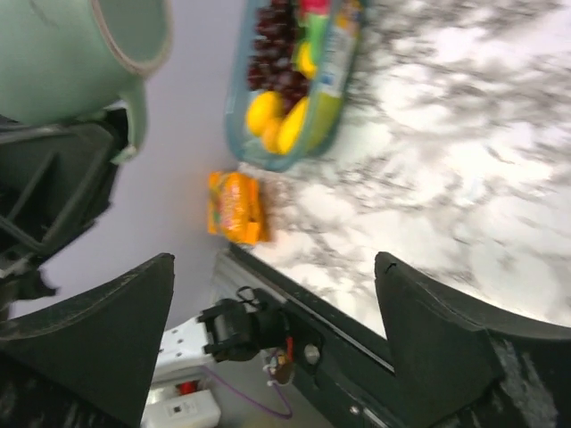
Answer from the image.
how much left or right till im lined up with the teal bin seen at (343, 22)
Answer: It's 8.3 cm to the right.
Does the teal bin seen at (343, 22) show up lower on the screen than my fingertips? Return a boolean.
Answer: False.
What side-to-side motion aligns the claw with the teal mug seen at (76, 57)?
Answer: Around 7.4 cm to the left.
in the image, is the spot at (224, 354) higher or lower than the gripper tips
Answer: The spot at (224, 354) is lower in the image.
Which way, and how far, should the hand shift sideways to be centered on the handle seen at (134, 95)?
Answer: 6.3 cm to the left, roughly.
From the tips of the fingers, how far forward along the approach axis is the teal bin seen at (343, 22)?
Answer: 40.7 cm along the approach axis.
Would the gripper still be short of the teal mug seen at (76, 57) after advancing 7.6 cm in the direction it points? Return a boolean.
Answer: False
